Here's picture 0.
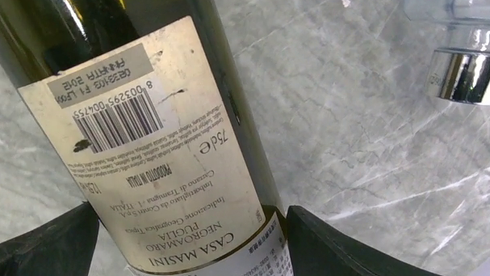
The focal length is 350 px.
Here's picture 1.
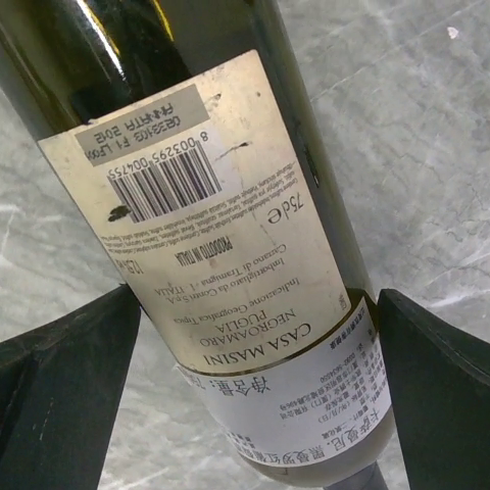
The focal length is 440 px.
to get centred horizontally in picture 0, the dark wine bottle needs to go right.
